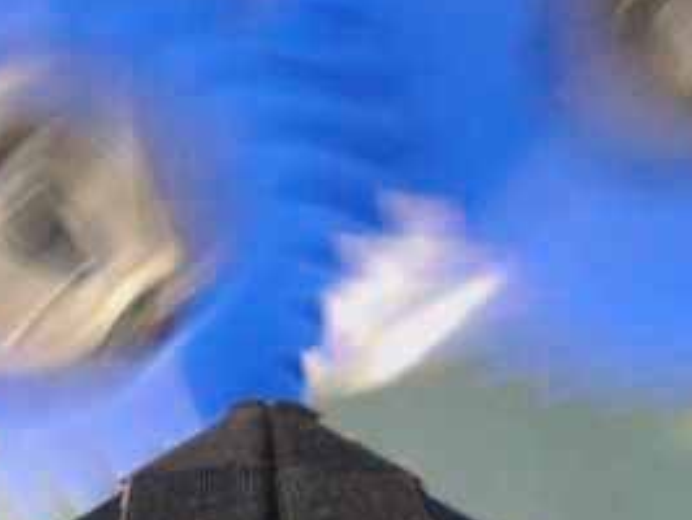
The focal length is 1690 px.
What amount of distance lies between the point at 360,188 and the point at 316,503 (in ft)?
0.13

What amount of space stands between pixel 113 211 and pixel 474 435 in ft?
0.35

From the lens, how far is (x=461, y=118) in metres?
0.16

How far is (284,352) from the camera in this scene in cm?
15.8

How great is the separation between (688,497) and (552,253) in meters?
0.10

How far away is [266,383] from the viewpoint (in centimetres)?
15.9

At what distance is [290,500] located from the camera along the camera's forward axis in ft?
0.42

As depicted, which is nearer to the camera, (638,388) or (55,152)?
(55,152)

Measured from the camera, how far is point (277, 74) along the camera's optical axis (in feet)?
0.49

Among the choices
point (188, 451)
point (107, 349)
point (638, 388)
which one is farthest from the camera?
point (638, 388)

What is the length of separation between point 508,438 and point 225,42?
114 mm

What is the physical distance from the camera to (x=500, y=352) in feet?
0.79

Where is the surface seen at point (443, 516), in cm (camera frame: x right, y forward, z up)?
(0.7, 12.1, -1.8)

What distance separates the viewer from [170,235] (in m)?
0.15

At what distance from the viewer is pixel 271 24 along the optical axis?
0.485 feet

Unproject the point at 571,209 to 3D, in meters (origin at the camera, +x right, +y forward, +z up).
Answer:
(0.021, 0.163, 0.005)

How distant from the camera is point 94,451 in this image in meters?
0.16

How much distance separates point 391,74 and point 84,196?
30 millimetres

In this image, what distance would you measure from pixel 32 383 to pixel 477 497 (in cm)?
10.6

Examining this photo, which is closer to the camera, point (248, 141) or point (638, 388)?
point (248, 141)

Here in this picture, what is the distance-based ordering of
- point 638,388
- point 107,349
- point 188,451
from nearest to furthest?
point 188,451, point 107,349, point 638,388

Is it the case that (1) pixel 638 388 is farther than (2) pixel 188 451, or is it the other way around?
(1) pixel 638 388

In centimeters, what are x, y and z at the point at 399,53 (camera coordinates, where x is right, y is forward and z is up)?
(0.5, 15.5, 1.8)
